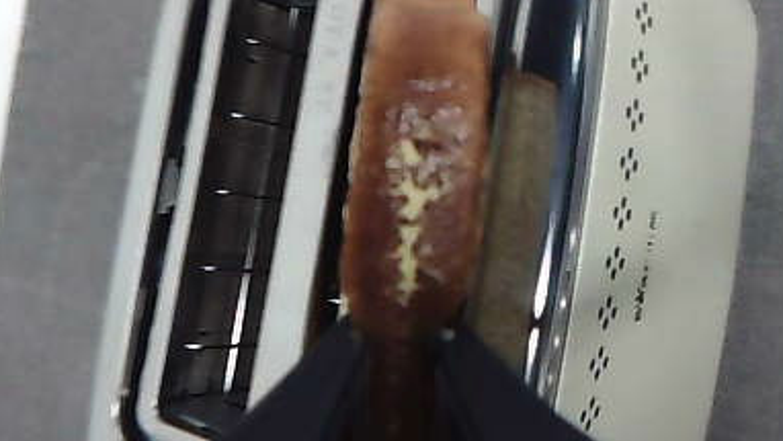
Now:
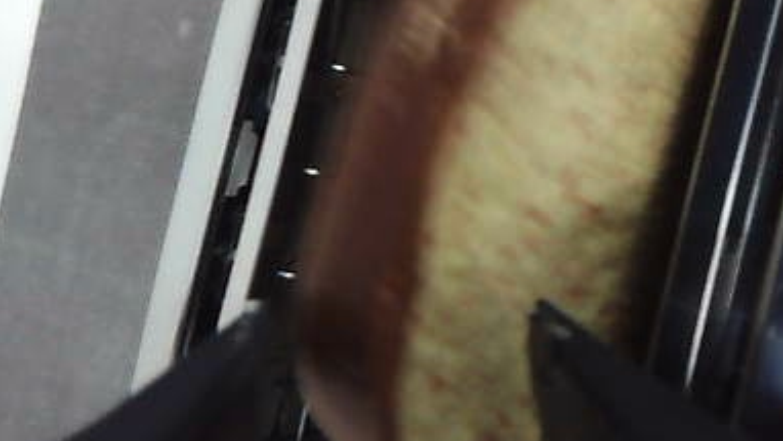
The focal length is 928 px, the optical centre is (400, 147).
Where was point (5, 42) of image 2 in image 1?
out of view
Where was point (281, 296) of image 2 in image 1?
[202, 285]
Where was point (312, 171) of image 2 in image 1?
[222, 191]
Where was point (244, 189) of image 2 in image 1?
[171, 209]
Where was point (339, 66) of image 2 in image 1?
[238, 114]
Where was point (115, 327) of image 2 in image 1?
[93, 347]
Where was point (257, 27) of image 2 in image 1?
[173, 91]
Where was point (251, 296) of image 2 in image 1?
[179, 286]
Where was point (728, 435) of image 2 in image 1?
on the gripper
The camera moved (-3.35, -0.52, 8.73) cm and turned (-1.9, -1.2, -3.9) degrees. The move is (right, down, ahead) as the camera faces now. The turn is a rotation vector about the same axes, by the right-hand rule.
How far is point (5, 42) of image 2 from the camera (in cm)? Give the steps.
In image 1: out of view, so can't triangulate
Depth by eye: about 57.2 cm
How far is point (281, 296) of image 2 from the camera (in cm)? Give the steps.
In image 1: (202, 285)
Lens distortion: small
Corrected for the turn = (202, 285) rotated by (1.9, 1.2, 3.9) degrees = (215, 240)
Shift in x = 215 - 281 = -66 px
Pixels from centre = 215 - 400 = -185 px
Depth = (focal length * move right - pixels from centre * move ahead) / shift = (928 * (-3.35) - (-185) * 8.73) / (-66) = (-3108.8 - (-1615.05)) / (-66) = -1493.75 / (-66) = 22.6 cm
